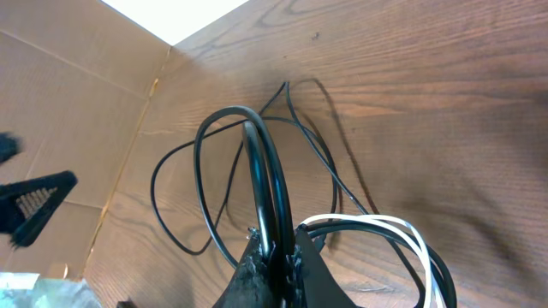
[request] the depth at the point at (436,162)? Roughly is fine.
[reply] Roughly 26 centimetres.
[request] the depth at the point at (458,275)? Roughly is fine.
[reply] Roughly 22 centimetres.
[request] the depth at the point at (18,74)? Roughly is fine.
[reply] Roughly 71 centimetres.
